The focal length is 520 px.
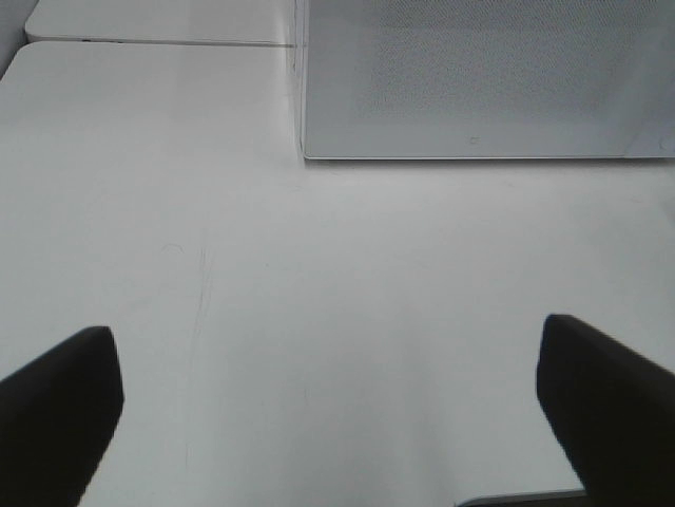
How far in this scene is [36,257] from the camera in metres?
0.446

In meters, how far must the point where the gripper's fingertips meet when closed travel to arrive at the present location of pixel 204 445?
0.268

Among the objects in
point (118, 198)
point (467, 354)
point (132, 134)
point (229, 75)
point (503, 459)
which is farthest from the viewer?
point (229, 75)

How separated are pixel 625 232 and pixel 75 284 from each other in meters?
0.494

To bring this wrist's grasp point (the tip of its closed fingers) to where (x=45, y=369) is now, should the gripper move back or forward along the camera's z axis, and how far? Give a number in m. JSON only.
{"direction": "back", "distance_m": 0.025}

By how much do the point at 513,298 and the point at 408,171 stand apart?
0.172 metres

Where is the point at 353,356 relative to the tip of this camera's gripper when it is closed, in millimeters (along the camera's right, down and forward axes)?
(14, 64, 277)

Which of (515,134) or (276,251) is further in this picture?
(515,134)

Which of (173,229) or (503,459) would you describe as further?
(173,229)

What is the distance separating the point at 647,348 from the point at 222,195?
1.273 feet

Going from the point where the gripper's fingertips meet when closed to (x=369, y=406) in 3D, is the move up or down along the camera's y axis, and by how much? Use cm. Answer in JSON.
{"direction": "down", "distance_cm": 9.3}

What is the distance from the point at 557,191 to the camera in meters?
0.531

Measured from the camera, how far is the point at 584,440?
0.105 m

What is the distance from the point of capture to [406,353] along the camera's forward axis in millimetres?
401

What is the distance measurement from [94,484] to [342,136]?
0.342 meters

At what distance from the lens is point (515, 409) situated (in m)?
0.376

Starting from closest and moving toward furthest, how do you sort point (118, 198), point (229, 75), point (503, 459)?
point (503, 459) < point (118, 198) < point (229, 75)

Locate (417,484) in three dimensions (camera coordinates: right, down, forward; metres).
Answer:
(0.053, 0.163, 0.339)

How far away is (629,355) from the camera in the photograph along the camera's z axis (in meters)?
0.098

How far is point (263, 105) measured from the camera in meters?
0.608

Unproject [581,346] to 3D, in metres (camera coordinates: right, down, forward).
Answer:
(0.049, 0.023, 0.104)

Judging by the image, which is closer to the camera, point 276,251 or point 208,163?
point 276,251

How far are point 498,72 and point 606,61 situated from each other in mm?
96

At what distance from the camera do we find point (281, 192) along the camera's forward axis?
513 mm

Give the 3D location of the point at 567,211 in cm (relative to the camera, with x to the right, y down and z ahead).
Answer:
(22.7, -1.8, 51.2)

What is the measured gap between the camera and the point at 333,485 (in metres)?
0.336

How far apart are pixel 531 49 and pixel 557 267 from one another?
19.1 centimetres
